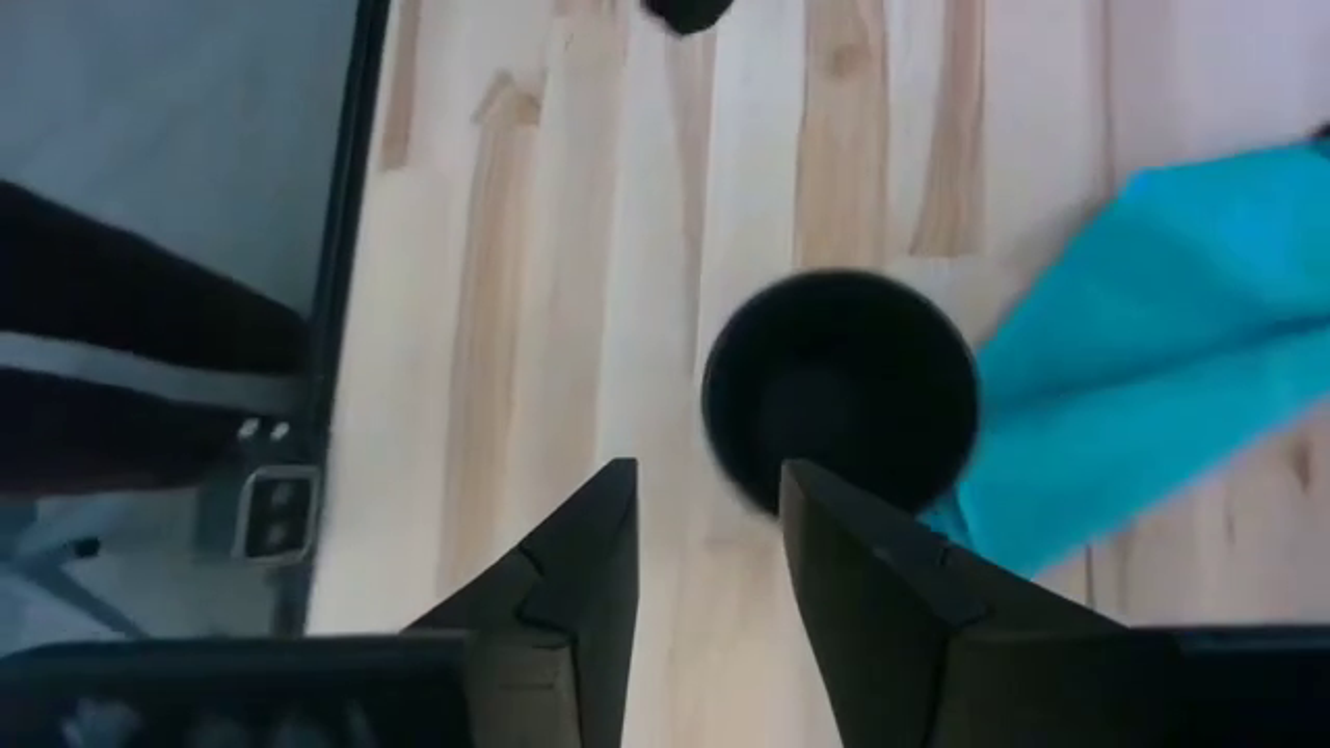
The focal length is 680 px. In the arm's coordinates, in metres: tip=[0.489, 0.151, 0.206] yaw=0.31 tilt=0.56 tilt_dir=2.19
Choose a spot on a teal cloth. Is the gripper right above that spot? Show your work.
Teal cloth: pixel (1156, 356)
Spot straight below the gripper: (772, 492)
Gap right in the picture ≈ 0.163 m
Gap up in the picture ≈ 0.057 m
Picture right, in the arm's axes = (cos(yaw), sin(yaw)) = (cos(0.31), sin(0.31)) = (0.952, 0.305)
Picture up, in the arm's axes = (-sin(yaw), cos(yaw)) = (-0.305, 0.952)
Move = gap right · picture right + gap up · picture up = 0.163 · (0.952, 0.305) + 0.057 · (-0.305, 0.952) = (0.138, 0.104) m
New position = tip + move = (0.489, 0.151) + (0.138, 0.104) = (0.627, 0.255) m
Distance to move = √(0.138² + 0.104²) = 0.173 m
Lined up (within 0.02 m)? 0.173 ≥ 0.02, so no
